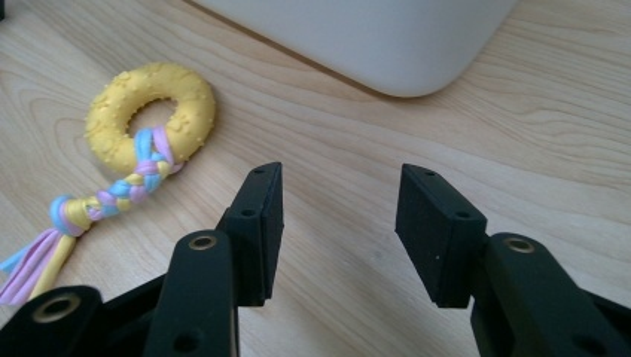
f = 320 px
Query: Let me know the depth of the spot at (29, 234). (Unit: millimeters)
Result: 164 mm
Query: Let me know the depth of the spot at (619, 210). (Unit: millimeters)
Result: 141 mm
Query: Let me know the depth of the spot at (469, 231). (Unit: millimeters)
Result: 73 mm
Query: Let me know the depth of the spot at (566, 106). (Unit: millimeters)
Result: 165 mm
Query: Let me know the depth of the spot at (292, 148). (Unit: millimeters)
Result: 171 mm
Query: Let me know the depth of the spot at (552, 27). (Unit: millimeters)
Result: 188 mm
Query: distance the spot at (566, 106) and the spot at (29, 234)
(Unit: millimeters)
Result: 283 mm
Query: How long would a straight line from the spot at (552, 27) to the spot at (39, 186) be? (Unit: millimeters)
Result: 305 mm
